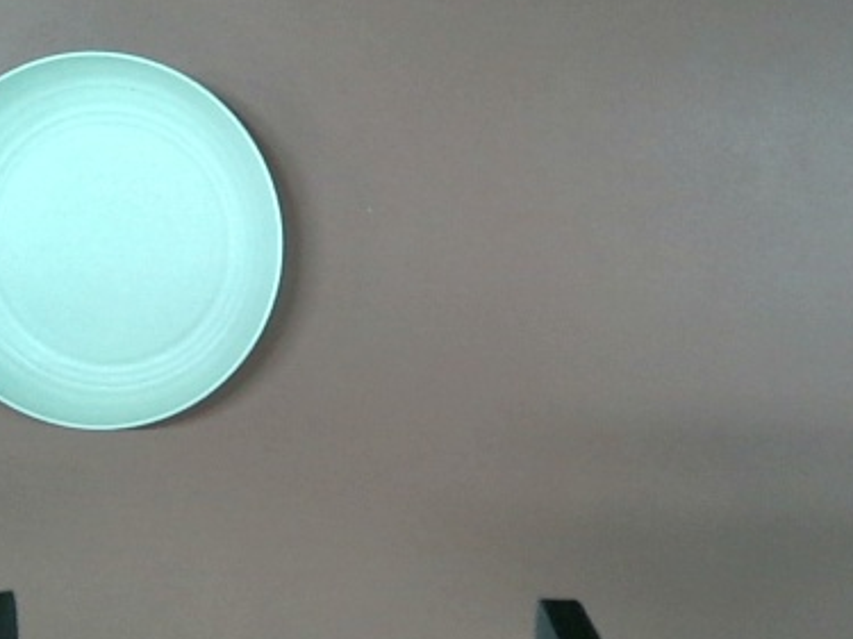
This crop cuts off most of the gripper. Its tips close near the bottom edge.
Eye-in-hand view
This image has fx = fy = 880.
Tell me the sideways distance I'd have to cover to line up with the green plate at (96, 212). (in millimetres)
left 138
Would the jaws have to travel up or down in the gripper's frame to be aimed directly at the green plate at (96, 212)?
up
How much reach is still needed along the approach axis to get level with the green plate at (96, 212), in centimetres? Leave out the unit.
39.3
